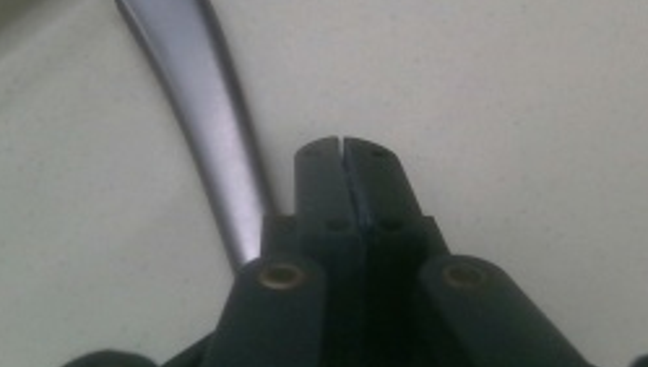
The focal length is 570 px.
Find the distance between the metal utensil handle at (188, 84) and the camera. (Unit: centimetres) 11.7 cm
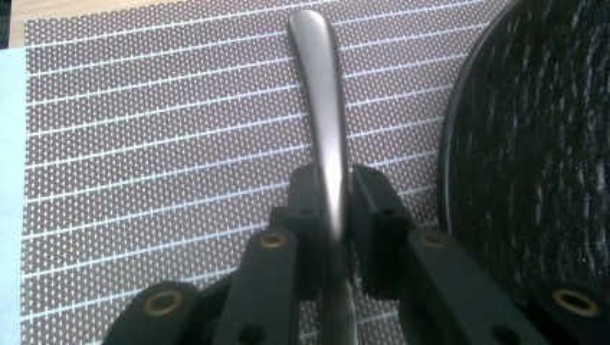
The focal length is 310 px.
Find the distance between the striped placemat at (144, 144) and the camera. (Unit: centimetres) 11.4 cm
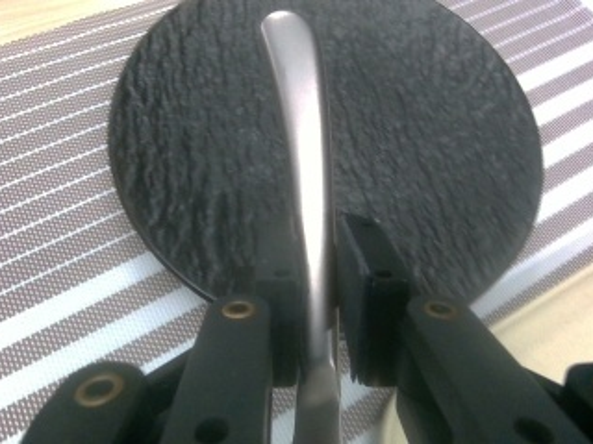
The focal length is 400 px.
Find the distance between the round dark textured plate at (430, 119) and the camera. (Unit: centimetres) 21.2 cm
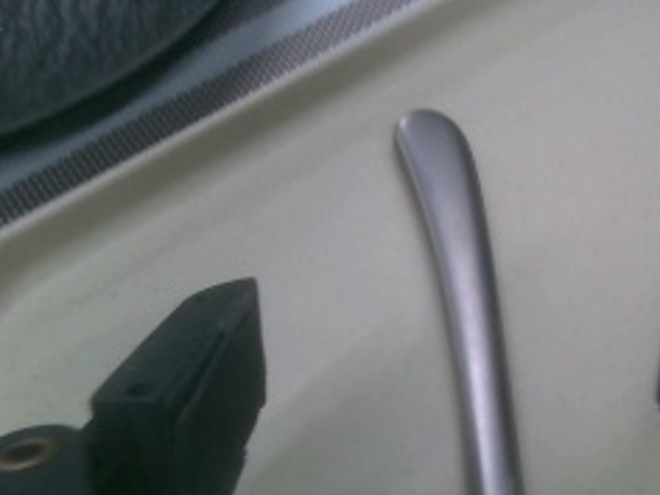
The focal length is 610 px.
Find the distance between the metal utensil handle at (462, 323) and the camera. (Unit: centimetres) 13.9 cm
